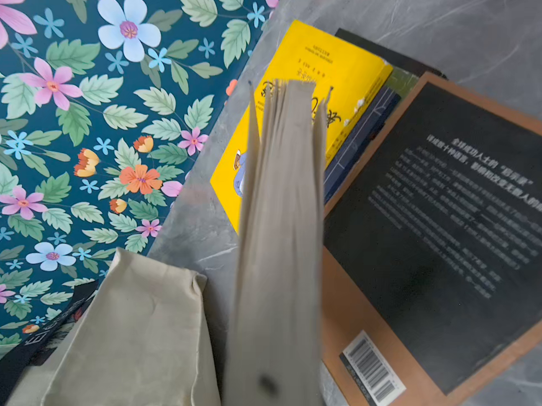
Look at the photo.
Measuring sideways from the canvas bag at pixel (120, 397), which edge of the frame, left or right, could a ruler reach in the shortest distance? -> left
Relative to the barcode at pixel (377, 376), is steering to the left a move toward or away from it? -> away from
